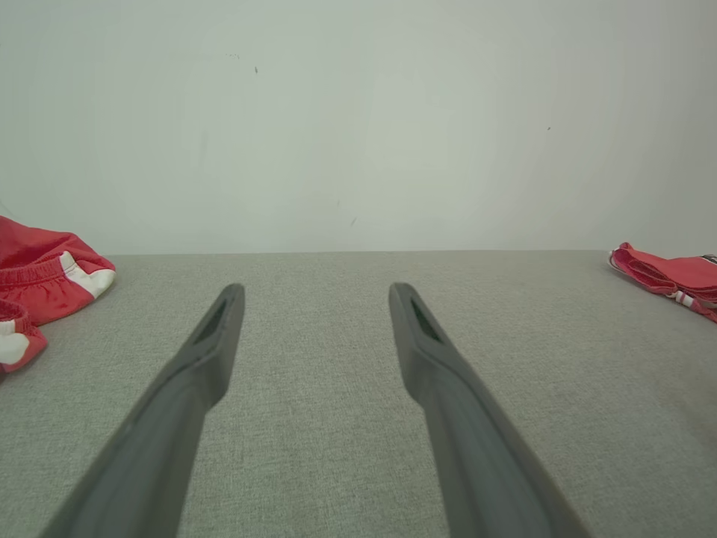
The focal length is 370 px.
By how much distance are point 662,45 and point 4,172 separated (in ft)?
3.844

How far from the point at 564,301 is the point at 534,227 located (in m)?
0.420

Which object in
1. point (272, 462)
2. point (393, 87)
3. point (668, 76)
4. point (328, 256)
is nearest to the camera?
point (272, 462)

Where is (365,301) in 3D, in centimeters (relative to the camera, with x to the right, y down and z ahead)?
(0.6, 3.2, 36.9)

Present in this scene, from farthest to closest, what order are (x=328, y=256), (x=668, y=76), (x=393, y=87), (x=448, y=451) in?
(x=668, y=76)
(x=393, y=87)
(x=328, y=256)
(x=448, y=451)

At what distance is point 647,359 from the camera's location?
1.137 ft

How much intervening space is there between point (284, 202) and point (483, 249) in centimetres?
42.2

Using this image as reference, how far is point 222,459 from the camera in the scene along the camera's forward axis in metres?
0.202

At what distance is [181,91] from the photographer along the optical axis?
518mm

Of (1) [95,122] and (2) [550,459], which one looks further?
(1) [95,122]

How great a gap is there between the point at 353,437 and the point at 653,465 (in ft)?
0.616

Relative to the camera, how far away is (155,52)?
1.602 feet

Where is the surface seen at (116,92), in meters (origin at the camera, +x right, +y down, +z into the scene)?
(-0.358, -0.263, 0.492)

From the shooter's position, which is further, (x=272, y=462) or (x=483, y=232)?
(x=483, y=232)

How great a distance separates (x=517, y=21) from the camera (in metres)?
0.629

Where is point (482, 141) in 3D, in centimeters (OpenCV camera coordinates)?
(22.4, -23.3, 69.5)

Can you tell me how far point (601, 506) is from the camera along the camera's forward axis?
8.57 inches

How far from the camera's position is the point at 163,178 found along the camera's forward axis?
559mm

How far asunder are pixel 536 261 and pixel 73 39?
72.5 centimetres

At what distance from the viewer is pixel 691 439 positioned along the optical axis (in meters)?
0.270

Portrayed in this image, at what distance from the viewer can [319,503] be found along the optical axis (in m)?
0.193

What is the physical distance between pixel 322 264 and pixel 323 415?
23.7cm

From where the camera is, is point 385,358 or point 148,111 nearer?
point 385,358
